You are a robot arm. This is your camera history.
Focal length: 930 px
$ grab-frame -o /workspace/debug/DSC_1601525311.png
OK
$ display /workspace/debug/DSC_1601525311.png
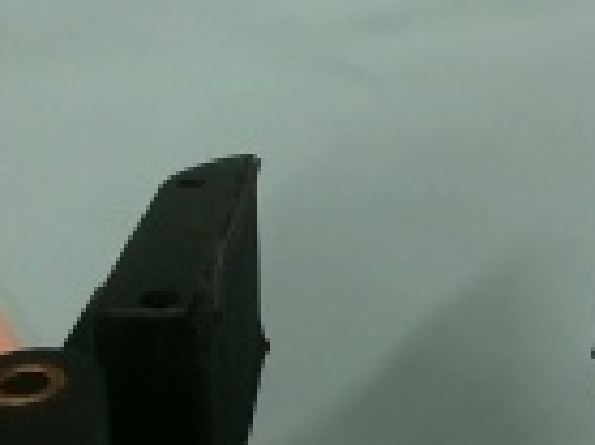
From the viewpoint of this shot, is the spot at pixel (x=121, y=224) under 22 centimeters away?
yes
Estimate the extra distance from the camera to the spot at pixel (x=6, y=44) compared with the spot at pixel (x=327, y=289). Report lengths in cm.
2.5
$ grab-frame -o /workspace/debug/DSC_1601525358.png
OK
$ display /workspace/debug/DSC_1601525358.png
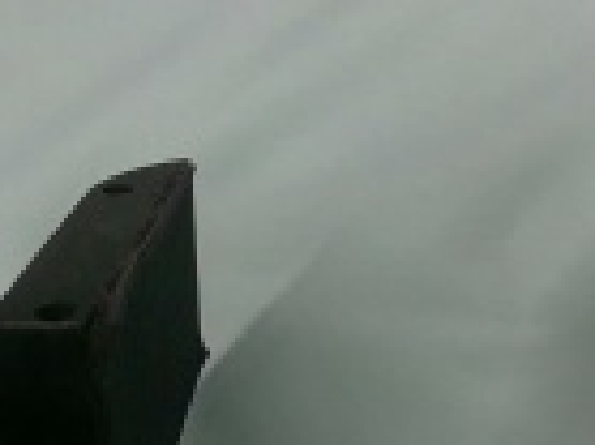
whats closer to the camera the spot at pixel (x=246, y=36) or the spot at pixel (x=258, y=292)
spot at pixel (x=258, y=292)
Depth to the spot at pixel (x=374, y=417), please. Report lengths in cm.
11.0
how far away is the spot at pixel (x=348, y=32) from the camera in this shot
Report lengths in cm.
14.0
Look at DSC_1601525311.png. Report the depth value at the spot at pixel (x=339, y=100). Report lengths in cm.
15.0
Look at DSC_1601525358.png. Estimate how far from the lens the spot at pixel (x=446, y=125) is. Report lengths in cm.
13.0
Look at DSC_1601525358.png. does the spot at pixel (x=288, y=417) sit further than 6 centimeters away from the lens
yes
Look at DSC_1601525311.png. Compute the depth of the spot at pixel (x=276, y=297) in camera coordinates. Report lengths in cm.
13.5
